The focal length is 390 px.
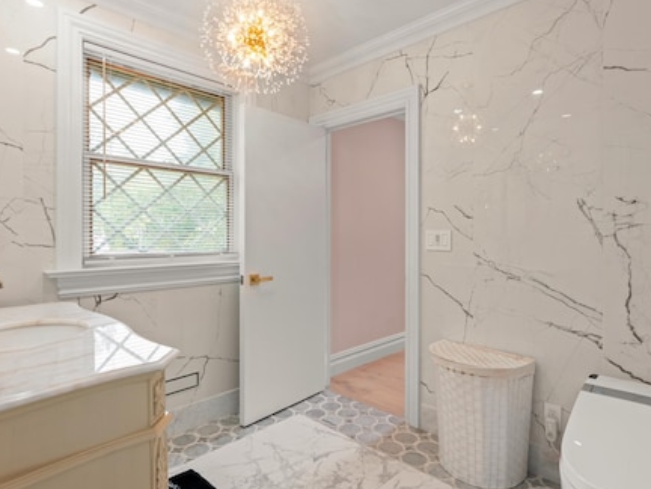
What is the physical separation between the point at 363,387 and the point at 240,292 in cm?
130

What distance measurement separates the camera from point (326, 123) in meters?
2.79

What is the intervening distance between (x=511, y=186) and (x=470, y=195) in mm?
213

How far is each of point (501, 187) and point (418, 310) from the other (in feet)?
2.74

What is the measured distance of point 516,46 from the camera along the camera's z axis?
75.3 inches

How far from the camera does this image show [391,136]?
3.83 m

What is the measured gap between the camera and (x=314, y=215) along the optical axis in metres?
2.80

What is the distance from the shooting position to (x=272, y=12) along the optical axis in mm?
1628

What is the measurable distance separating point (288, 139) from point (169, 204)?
34.7 inches

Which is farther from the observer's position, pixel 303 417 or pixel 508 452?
pixel 303 417

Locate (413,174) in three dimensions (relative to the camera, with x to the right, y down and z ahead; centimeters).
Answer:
(53, -42, 230)

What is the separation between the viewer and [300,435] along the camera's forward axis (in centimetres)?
227

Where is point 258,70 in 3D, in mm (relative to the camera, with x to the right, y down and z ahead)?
(-306, -798, 1760)

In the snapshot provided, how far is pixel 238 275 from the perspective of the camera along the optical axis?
2.56 meters

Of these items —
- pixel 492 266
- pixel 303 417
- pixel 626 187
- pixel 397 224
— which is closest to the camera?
pixel 626 187

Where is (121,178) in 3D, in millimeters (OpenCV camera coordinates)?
(-1111, -358, 2110)

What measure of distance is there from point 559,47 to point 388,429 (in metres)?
2.23

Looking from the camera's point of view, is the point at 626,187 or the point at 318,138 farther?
the point at 318,138

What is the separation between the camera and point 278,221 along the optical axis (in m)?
2.56

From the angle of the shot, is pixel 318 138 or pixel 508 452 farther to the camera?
pixel 318 138

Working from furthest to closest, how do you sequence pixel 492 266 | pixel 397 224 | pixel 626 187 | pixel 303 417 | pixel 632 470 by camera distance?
pixel 397 224 > pixel 303 417 > pixel 492 266 > pixel 626 187 > pixel 632 470

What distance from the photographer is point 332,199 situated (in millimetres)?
3252

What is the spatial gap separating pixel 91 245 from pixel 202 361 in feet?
3.04
